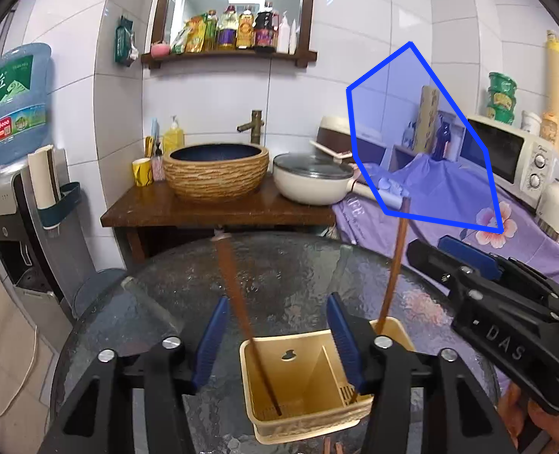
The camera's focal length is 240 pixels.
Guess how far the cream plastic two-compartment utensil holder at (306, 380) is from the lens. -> The z-distance from the camera to the cream plastic two-compartment utensil holder at (306, 380) is 0.213 metres.
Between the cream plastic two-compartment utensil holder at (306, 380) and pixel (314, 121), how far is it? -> The segment joining pixel (314, 121) and the cream plastic two-compartment utensil holder at (306, 380) has a length of 1.066 metres.
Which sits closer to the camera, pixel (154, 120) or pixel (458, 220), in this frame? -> Between pixel (154, 120) and pixel (458, 220), the one that comes first in depth is pixel (458, 220).
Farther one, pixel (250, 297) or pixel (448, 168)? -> Between pixel (250, 297) and pixel (448, 168), the one lying at greater depth is pixel (448, 168).
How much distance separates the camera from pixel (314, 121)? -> The camera depth at pixel (314, 121) is 1.031 metres.
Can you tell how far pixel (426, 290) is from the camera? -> Along the camera's viewing axis, pixel (426, 290) is 0.445 metres out.
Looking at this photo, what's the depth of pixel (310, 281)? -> The image puts pixel (310, 281) at a depth of 0.462 metres.
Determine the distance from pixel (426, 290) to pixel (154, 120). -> In the real scene, pixel (426, 290) and pixel (154, 120) are separated by 1.200 metres, point to point.
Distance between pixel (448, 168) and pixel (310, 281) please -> The segment joining pixel (448, 168) and pixel (310, 281) has a length of 0.786 metres.
